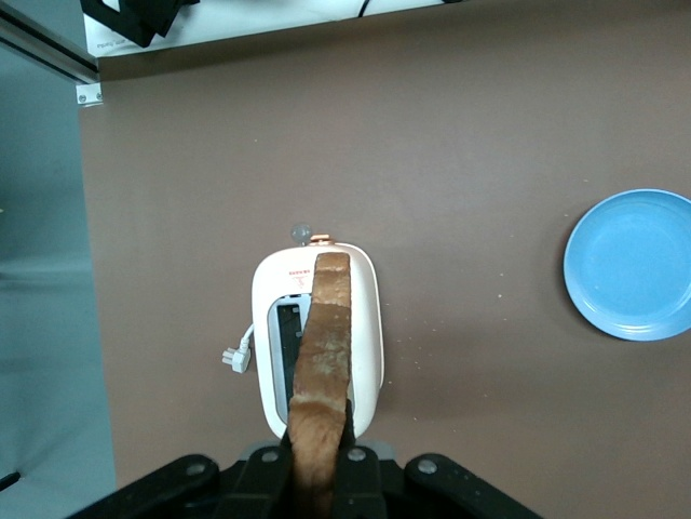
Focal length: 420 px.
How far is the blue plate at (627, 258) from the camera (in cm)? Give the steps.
True span: about 19.4 cm
Opposite edges: (627, 191), (627, 338)
Apparent span = 338 - 191 = 147 px
Distance = focal length * true span / apparent span = 420 * 19.4 / 147 = 55.4 cm
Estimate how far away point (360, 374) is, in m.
0.448
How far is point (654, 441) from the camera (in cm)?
56.7
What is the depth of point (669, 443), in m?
0.565
